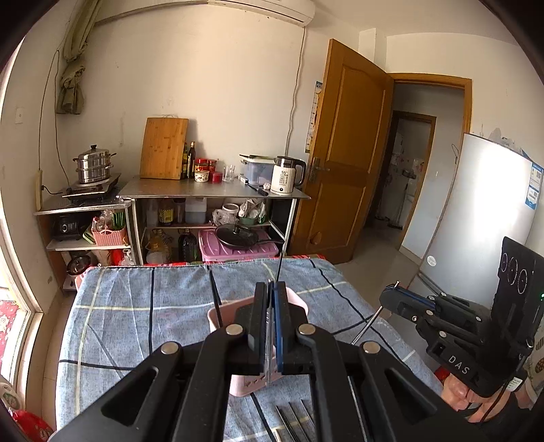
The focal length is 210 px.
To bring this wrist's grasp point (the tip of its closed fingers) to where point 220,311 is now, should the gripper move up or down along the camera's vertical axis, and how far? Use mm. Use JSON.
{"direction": "down", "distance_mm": 76}

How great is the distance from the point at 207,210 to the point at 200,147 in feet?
1.557

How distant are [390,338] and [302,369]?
1.600 feet

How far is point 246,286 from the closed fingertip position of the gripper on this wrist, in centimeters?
41.2

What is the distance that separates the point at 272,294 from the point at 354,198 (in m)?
1.786

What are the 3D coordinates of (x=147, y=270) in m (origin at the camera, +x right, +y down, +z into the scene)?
(-0.327, 0.097, 0.492)

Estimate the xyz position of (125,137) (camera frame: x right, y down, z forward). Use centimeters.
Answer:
(-99.8, -67.6, 109.4)

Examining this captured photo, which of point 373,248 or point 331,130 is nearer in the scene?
point 331,130

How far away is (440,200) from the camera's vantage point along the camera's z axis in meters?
1.946

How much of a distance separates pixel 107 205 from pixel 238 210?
37.37 inches

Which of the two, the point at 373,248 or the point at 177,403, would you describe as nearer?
the point at 177,403

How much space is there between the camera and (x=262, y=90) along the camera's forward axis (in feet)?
4.317

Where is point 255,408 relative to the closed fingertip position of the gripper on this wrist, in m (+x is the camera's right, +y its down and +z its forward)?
(-0.021, 0.246, 0.120)

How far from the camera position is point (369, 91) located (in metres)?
1.241

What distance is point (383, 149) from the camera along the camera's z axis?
156.7 cm

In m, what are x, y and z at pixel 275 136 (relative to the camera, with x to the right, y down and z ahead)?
(0.050, -0.772, 1.535)

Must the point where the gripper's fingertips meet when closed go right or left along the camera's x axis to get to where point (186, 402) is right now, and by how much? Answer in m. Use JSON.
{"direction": "left", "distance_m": 0.023}

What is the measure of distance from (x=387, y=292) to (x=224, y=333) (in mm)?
147

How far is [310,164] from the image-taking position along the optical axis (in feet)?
4.549

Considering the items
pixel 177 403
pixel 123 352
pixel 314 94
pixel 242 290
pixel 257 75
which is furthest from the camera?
pixel 314 94

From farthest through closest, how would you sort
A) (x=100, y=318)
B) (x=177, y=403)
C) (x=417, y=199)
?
(x=417, y=199), (x=100, y=318), (x=177, y=403)

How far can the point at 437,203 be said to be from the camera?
199.9 centimetres

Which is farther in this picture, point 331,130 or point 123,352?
point 331,130

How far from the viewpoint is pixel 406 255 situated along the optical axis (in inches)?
98.19

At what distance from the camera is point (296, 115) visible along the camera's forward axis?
1512 mm

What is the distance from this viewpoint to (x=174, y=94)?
1105 mm
